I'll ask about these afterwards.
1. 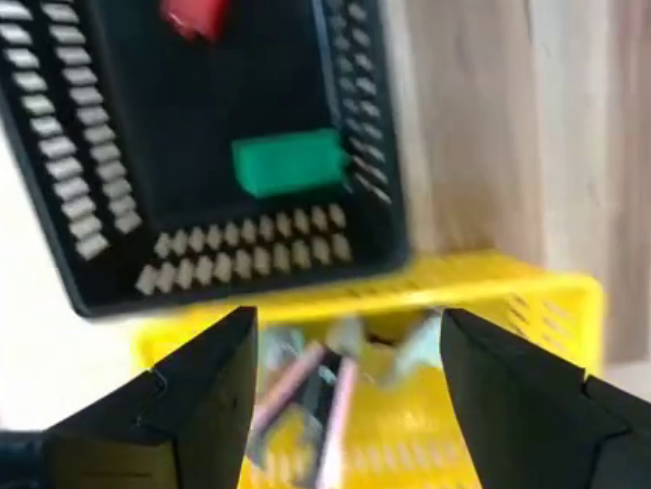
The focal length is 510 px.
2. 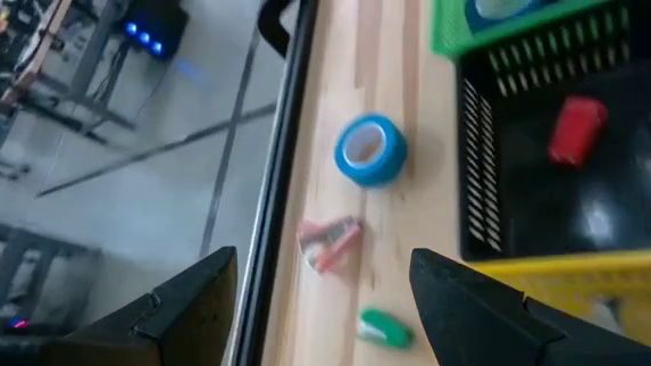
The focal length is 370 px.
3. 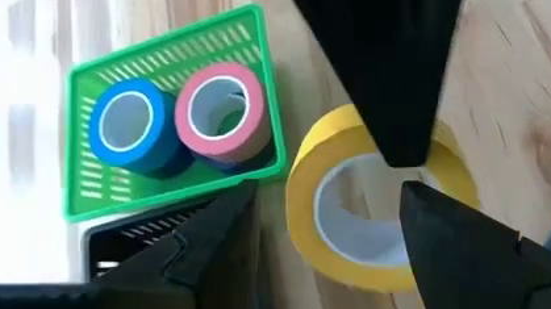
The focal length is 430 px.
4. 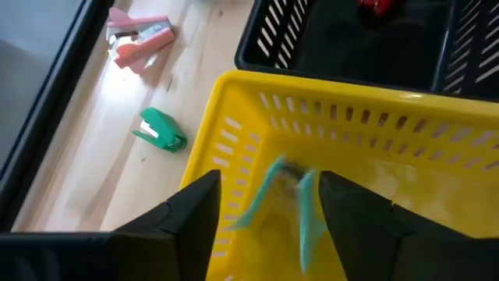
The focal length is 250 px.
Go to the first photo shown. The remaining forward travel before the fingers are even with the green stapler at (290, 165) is 0.082 metres.
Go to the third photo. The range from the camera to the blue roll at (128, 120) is 0.286 metres.
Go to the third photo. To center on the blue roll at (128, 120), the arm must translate left.
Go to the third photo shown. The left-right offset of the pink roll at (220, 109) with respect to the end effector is 0.062 metres left.
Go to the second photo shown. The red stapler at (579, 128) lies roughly 0.210 metres from the fingertips.
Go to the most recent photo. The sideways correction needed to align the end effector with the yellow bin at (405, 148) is 0.067 metres right.
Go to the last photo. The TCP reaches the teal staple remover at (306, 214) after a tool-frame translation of 0.021 metres right, 0.031 metres down and 0.024 metres forward.
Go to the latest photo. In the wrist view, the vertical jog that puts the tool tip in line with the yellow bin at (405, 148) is 0.010 metres up.
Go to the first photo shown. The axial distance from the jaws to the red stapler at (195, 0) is 0.085 metres.
